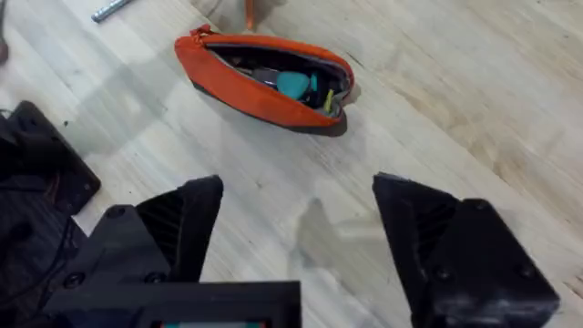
Question: wondering how long the orange bag is
(Unit: inches)
Answer: 8.6 inches.

Question: Width across the orange bag, please. (Unit: inches)
Answer: 3.8 inches.

Question: What's nearer the camera in this picture, the orange bag or the silver-grey pen?
Answer: The orange bag.

